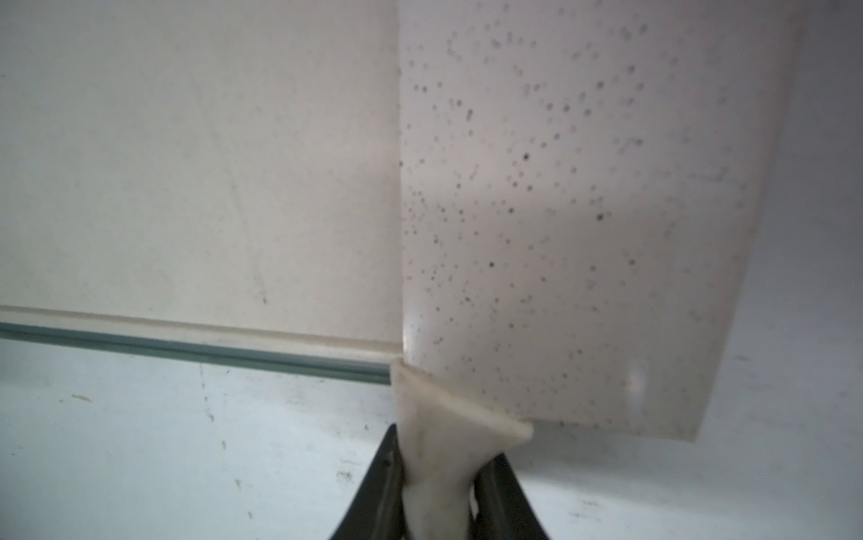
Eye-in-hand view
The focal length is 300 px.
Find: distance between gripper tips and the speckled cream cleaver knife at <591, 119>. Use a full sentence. The separation between the fingertips and the speckled cream cleaver knife at <591, 119> measures 3.6 in.
